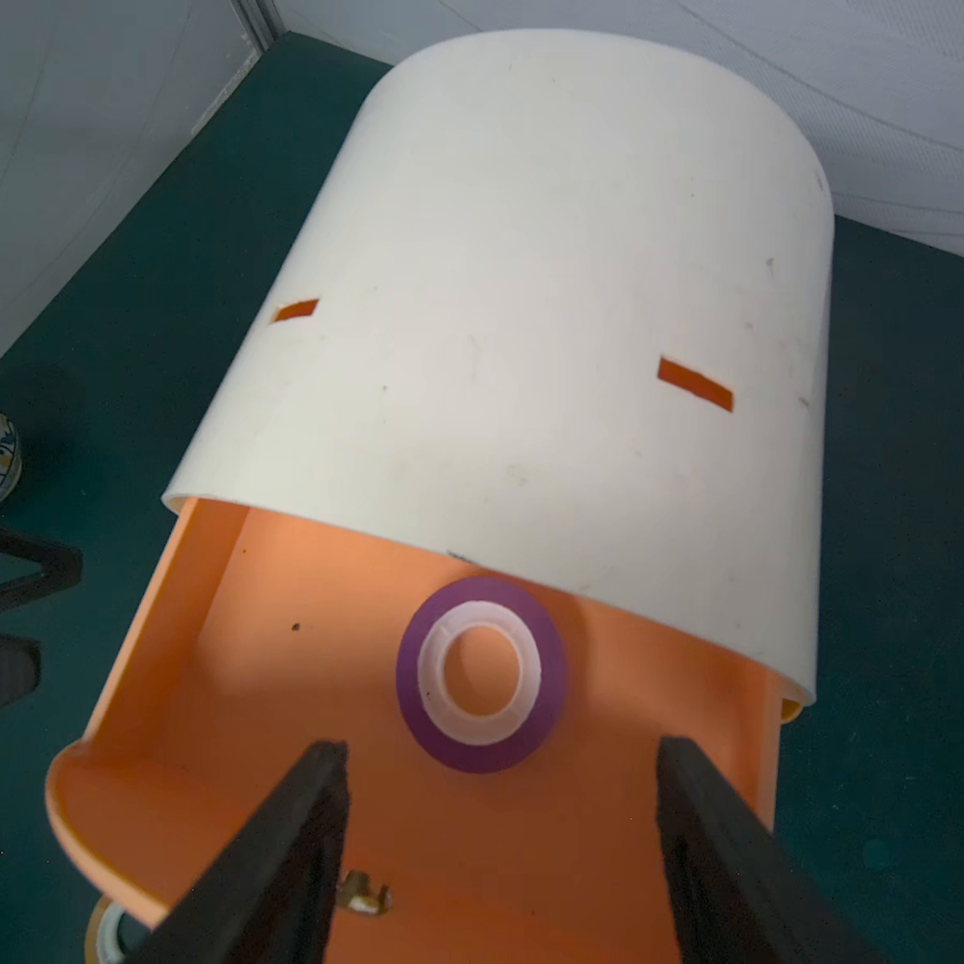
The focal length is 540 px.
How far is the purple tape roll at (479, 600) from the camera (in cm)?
17.2
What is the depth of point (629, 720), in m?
0.171
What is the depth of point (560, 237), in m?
0.146
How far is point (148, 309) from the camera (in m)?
0.499
